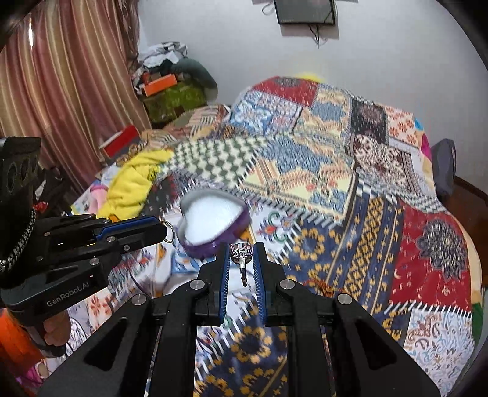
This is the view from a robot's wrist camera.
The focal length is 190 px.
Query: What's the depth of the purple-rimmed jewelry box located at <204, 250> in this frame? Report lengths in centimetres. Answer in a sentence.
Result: The range from the camera to the purple-rimmed jewelry box located at <204, 250> is 22.4 centimetres.
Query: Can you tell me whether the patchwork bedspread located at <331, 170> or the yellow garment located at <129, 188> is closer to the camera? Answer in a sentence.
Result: Comparing the patchwork bedspread located at <331, 170> with the yellow garment located at <129, 188>, the nearer to the camera is the patchwork bedspread.
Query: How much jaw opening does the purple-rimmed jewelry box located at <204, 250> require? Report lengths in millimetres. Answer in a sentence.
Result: The breadth of the purple-rimmed jewelry box located at <204, 250> is about 90 millimetres.
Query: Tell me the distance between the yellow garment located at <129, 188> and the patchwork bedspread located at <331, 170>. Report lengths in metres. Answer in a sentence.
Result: In the real scene, the yellow garment located at <129, 188> and the patchwork bedspread located at <331, 170> are separated by 0.507 metres, point to point.
